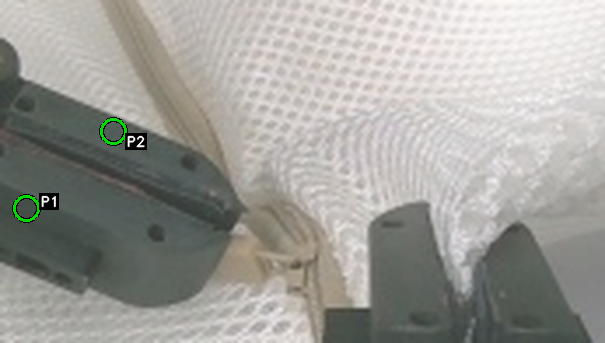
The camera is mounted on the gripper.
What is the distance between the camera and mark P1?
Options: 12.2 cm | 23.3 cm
12.2 cm
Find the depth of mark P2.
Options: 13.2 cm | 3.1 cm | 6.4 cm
13.2 cm
